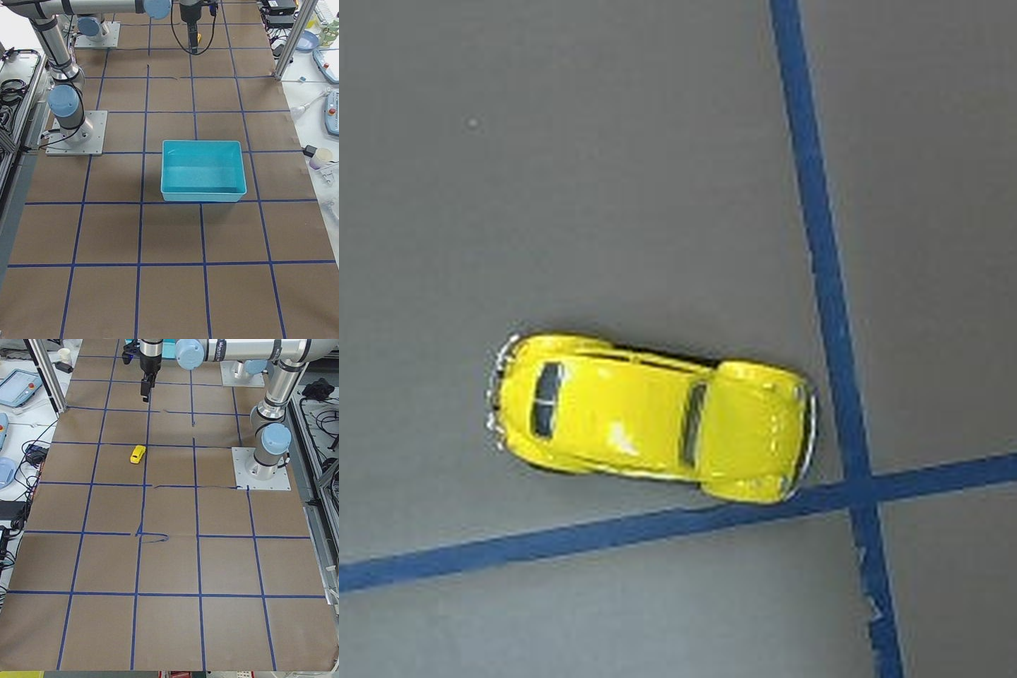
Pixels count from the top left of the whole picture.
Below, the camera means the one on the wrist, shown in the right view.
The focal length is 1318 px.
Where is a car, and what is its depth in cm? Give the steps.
Position in the image: (653, 414)
Edge pixels: (489, 394), (812, 442)
Apparent size = sqrt((812 - 489)**2 + (442 - 394)**2) = 327 px
True size ~ 11.4 cm
Depth = focal length * true size / apparent size = 1318 * 11.4 / 327 = 45.9 cm
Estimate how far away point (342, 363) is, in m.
0.47
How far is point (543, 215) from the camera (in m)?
0.47
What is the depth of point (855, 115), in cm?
46.5
